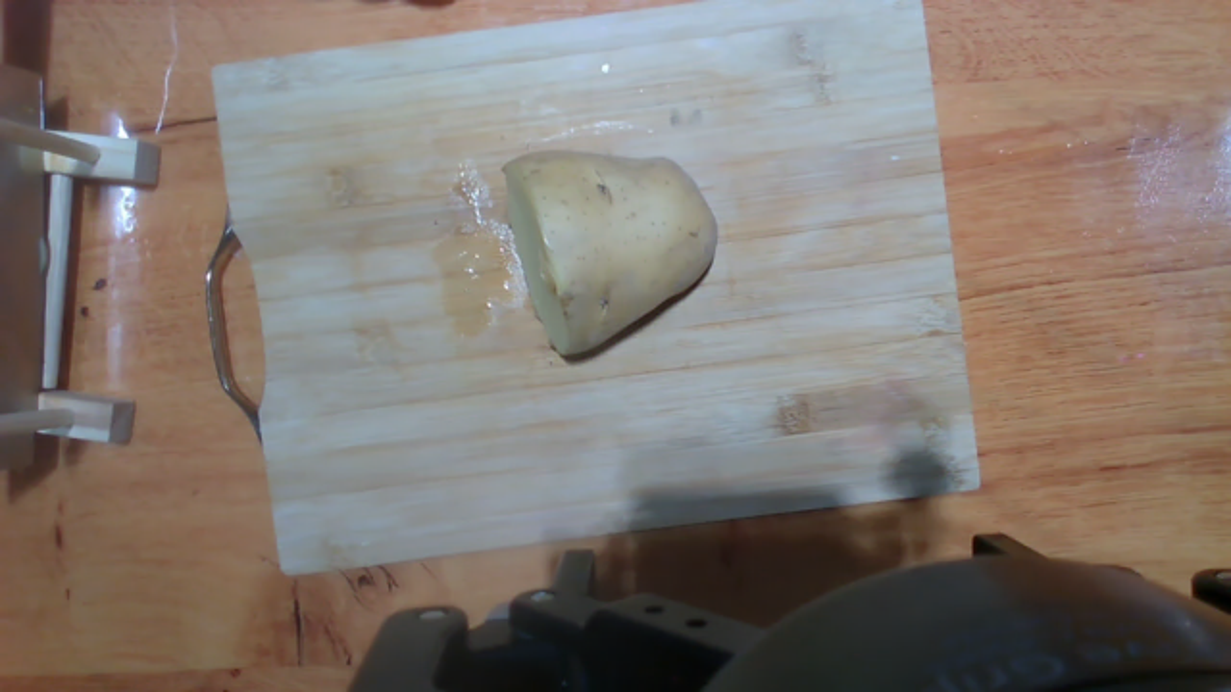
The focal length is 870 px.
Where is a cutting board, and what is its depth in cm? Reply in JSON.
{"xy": [776, 402], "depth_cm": 41.2}
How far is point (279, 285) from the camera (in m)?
0.410
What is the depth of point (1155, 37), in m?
0.422
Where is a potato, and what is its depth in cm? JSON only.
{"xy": [612, 223], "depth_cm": 35.2}
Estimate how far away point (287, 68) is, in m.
0.407
